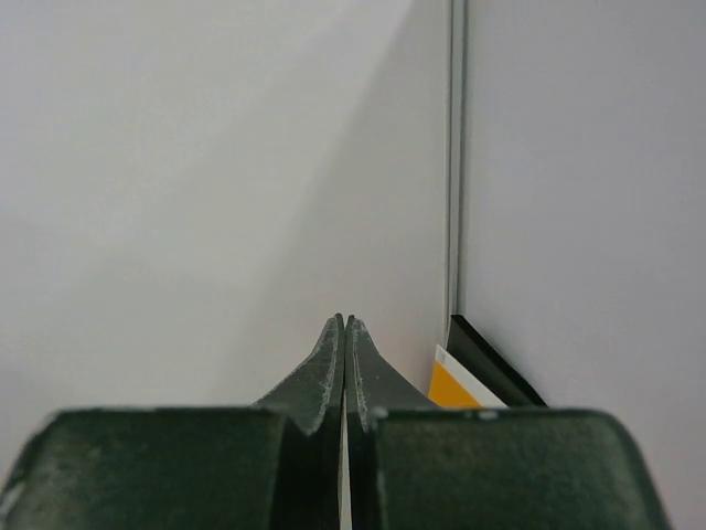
Q1. For this image, determine the depth of the spot at pixel 509,108.
[A] 2.483 metres [B] 0.574 metres [C] 1.194 metres
A1. B

Q2. distance camera the spot at pixel 661,158
[A] 0.189 metres [B] 0.388 metres
A2. B

Q3. From the camera, how far is the spot at pixel 313,212?
[A] 1.486 metres [B] 0.694 metres
A3. B

Q4. i need the depth for the spot at pixel 570,298
[A] 1.476 metres [B] 0.320 metres [C] 0.887 metres [D] 0.533 metres
A4. D

